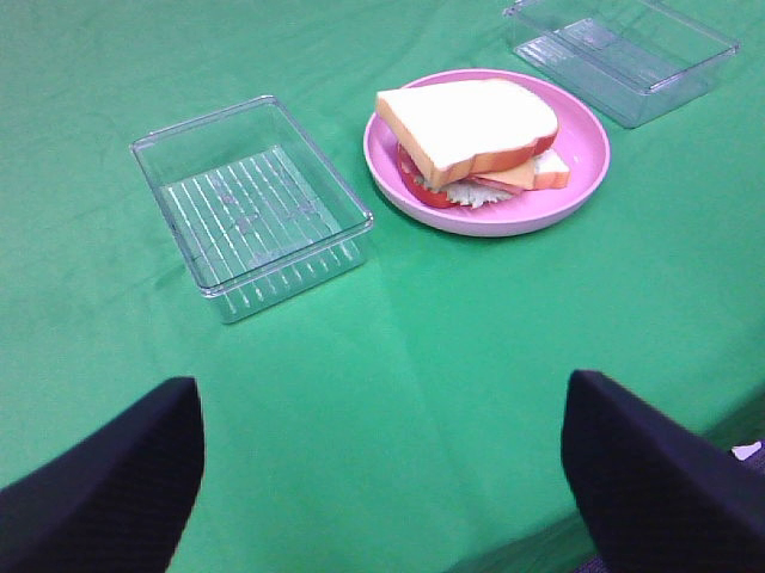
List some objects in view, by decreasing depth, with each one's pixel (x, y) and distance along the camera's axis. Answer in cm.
1. clear plastic basket: [636, 62]; 63.5 cm
2. pink plate: [581, 140]; 53.2 cm
3. clear plastic basket: [258, 216]; 50.2 cm
4. sandwich: [476, 143]; 46.3 cm

